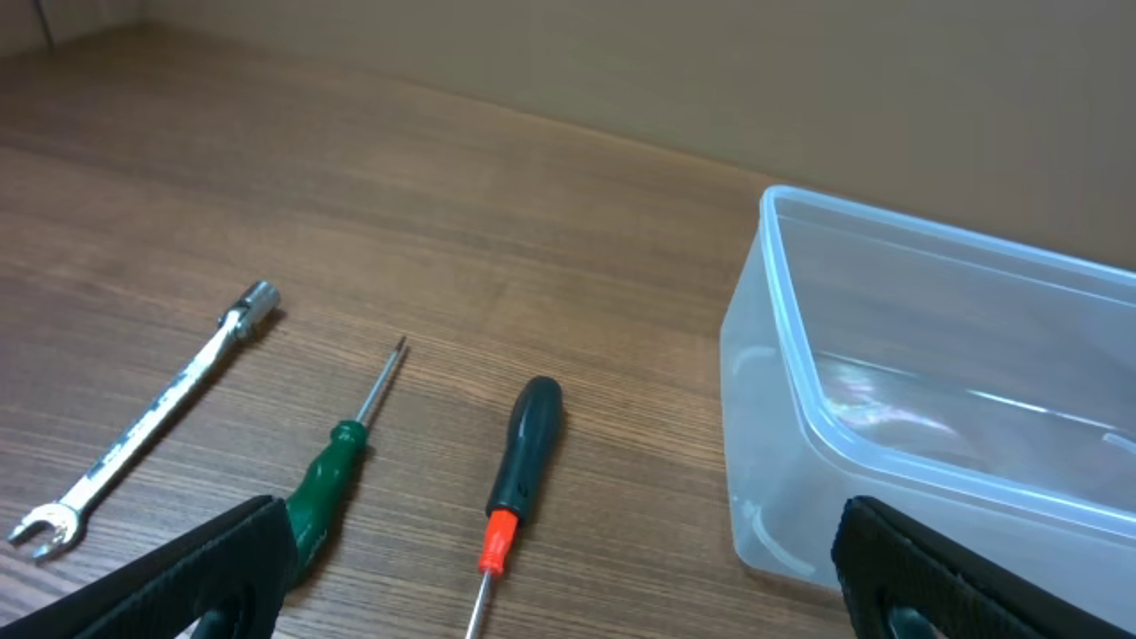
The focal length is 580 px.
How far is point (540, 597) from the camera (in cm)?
21.9
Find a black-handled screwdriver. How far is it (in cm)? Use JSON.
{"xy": [538, 409], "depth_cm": 27.0}
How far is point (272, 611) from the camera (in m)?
0.090
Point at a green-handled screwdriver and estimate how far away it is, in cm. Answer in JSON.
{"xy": [316, 497], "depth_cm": 22.1}
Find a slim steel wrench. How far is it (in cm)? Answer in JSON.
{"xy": [61, 515], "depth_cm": 20.5}
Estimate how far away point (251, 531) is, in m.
0.084
